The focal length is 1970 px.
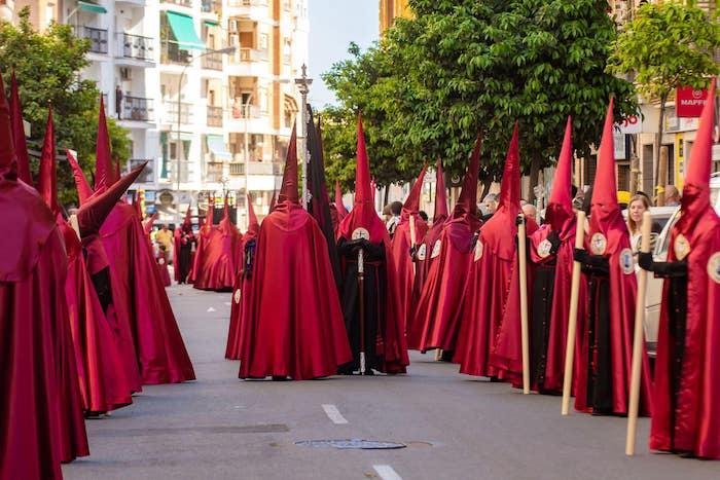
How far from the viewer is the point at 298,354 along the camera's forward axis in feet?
64.1

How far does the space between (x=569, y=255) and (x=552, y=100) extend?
2081 centimetres

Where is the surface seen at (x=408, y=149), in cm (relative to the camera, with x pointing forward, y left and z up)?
(4269, -106, 197)

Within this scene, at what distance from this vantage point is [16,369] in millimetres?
9992

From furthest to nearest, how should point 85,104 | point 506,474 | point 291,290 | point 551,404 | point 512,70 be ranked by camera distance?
point 85,104 > point 512,70 > point 291,290 > point 551,404 > point 506,474

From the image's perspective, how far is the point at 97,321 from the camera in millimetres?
15203

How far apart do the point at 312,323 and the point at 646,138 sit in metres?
32.1

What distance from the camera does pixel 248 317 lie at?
67.1ft

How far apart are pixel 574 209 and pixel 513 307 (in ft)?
4.47

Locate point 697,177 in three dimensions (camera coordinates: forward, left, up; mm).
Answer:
(12836, -2207, 410)

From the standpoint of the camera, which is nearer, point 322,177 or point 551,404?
point 551,404

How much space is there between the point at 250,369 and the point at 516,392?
114 inches

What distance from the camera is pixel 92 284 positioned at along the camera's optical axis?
1545 cm

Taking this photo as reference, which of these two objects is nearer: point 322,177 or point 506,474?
point 506,474

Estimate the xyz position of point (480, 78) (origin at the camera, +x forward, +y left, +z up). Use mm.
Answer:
(38156, -2346, 3135)

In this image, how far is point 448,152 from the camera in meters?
39.8

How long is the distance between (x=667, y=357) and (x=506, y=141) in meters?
26.2

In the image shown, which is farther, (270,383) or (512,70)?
(512,70)

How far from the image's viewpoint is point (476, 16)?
1510 inches

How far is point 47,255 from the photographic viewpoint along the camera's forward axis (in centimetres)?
1034

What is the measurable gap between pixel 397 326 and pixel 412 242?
5918mm

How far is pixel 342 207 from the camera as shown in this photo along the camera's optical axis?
34.3m

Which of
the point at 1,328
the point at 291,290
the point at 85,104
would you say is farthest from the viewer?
the point at 85,104
